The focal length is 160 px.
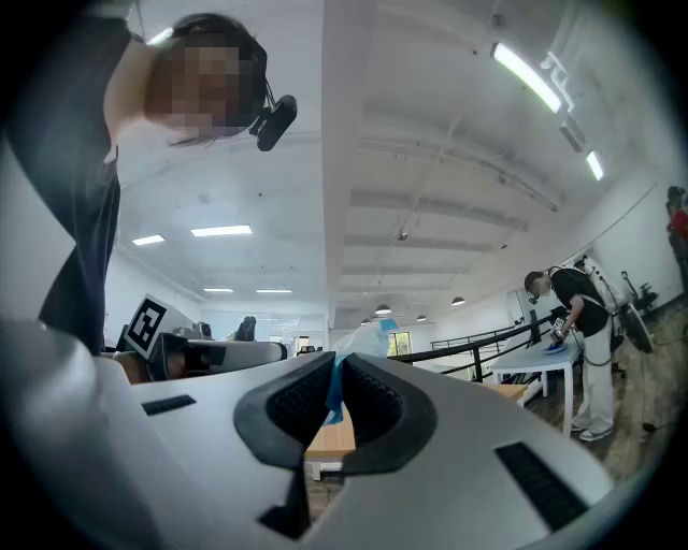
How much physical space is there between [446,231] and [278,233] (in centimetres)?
458.7

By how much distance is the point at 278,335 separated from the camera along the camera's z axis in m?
5.792

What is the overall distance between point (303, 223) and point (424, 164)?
9.128 feet

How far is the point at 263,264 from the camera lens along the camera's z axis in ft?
17.012

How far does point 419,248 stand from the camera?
4691 millimetres

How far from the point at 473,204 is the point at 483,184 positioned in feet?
2.100

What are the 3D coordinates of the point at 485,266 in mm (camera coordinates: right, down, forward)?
(5659, -211, 5199)

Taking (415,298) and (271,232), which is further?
(415,298)

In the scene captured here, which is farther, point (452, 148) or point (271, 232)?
point (271, 232)

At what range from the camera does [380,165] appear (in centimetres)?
238.0

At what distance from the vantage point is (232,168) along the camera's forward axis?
213.0 cm

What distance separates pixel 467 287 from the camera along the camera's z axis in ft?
19.875

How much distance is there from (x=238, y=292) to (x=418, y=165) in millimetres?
7369

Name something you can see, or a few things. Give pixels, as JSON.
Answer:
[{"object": "packet", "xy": [362, 343]}]

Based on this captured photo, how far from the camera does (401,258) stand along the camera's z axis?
5286 millimetres

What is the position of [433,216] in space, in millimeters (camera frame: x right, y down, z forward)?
(2241, -1376, 3562)

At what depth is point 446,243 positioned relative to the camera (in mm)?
4583

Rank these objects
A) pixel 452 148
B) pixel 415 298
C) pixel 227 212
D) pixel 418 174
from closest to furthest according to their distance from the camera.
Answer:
pixel 452 148 → pixel 418 174 → pixel 227 212 → pixel 415 298
